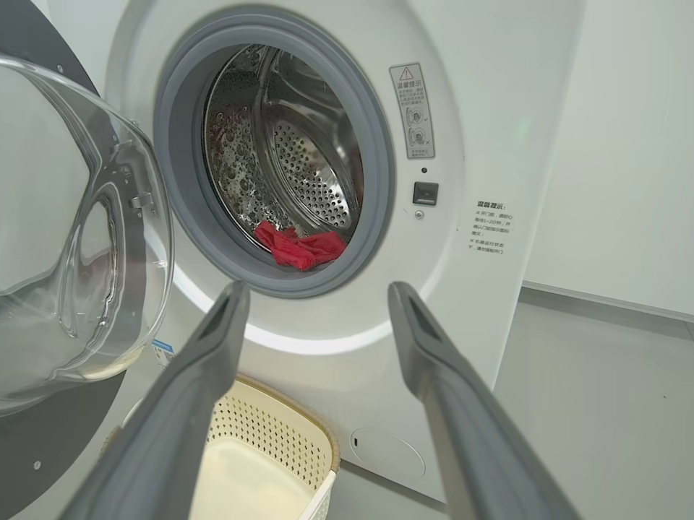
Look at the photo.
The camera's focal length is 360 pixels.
Looking through the camera, the spot at <228, 490> is about 50.0 centimeters away.
The scene depth at the spot at <642, 256> is 79.0 centimeters.
Looking at the spot at <0, 76> and the spot at <244, 191>, the one further back is the spot at <244, 191>.
From the viewpoint of this photo, the spot at <310, 386> is 47.9 centimeters away.
Looking through the camera, the spot at <148, 42> is about 36.0 centimeters away.
The distance of the spot at <148, 42> from the spot at <244, 191> is about 34.3 centimeters.
The distance separating the spot at <228, 490> and the spot at <310, 386> is roughly 20.7 centimeters.
Straight-line distance, the spot at <642, 256> to the spot at <325, 147>: 68.8 centimeters.
